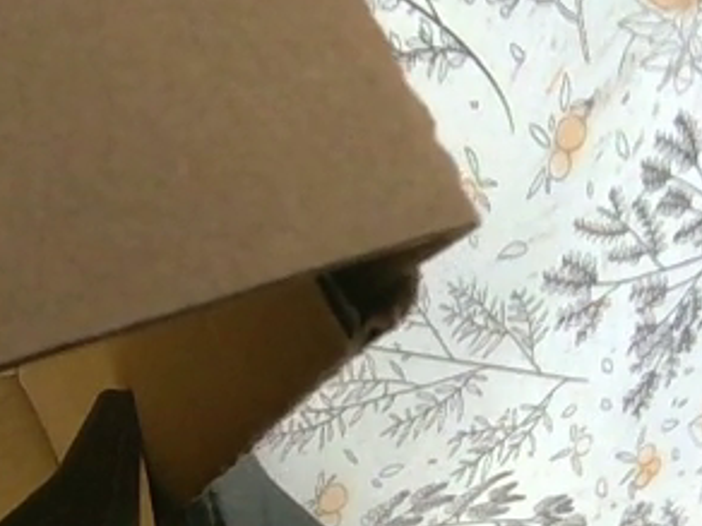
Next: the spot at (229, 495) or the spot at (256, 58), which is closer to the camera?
The spot at (256, 58).
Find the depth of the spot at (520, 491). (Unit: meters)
0.364 meters.
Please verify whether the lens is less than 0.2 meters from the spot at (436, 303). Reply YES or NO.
NO.
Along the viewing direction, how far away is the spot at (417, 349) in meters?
0.317 meters.
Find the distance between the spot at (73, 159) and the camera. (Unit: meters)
0.059 meters.
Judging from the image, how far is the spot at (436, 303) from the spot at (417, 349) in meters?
0.015 meters.
